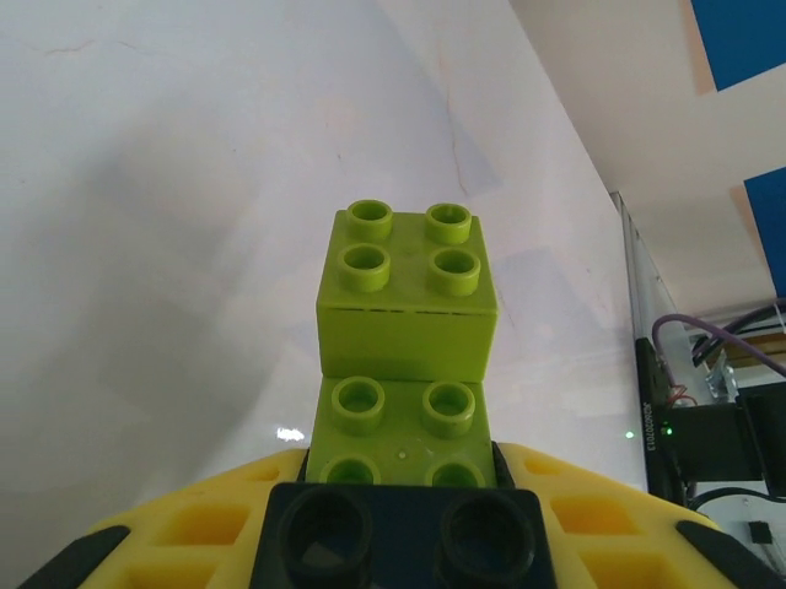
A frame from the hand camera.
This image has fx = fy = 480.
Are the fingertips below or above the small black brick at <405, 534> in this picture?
Above.

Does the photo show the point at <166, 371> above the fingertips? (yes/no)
Yes.

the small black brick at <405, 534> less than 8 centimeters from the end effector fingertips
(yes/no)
Yes.

